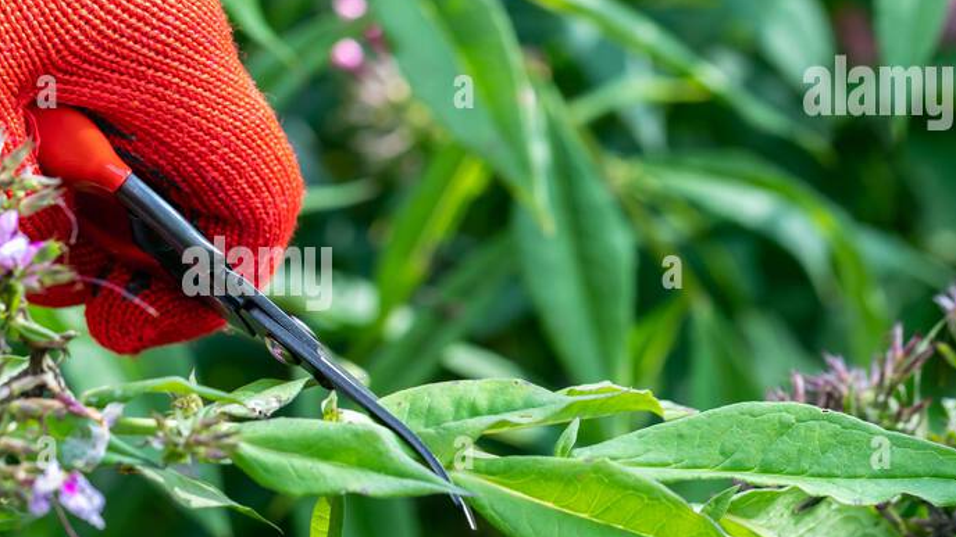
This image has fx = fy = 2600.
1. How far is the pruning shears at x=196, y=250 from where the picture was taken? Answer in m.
0.618 metres
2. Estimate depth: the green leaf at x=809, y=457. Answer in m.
0.563 metres
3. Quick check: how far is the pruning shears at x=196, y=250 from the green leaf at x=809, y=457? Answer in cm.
15.2 centimetres
